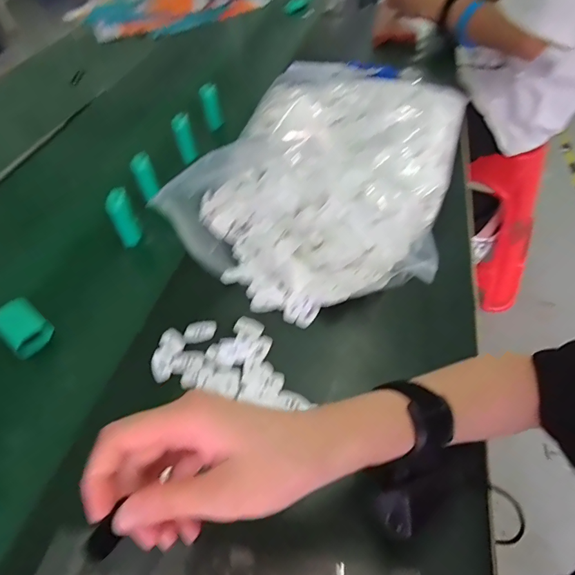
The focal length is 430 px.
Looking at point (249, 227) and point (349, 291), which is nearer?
point (349, 291)

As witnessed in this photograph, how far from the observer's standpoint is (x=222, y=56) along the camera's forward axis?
1747mm

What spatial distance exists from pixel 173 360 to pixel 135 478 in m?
0.20

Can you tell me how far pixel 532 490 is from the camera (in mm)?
453

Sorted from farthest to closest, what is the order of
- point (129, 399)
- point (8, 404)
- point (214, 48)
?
point (214, 48)
point (8, 404)
point (129, 399)

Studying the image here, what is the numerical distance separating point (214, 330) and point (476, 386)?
0.25 meters

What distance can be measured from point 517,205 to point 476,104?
0.993ft

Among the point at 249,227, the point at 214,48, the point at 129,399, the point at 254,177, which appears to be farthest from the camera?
the point at 214,48

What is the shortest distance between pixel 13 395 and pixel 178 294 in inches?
7.97

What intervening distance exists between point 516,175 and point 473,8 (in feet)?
1.34

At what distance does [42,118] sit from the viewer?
0.99 metres

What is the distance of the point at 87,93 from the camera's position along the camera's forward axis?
1020 millimetres

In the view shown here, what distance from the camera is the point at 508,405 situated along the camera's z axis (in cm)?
35.0

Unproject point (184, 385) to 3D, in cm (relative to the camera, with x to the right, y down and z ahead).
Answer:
(-9.8, 9.3, 40.7)

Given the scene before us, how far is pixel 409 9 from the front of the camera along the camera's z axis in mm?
948

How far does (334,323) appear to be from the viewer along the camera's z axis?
1.480 ft

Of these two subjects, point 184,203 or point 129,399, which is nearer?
point 129,399

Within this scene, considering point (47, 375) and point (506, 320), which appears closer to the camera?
point (47, 375)

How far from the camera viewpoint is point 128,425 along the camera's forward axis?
219 millimetres

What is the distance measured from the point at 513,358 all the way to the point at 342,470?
0.611ft

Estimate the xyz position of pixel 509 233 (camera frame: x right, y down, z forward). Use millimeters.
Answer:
(605, -147, 1165)

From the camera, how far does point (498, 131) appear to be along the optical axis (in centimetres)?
97.0

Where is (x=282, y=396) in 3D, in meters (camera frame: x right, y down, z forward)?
(-0.005, 0.100, 0.395)
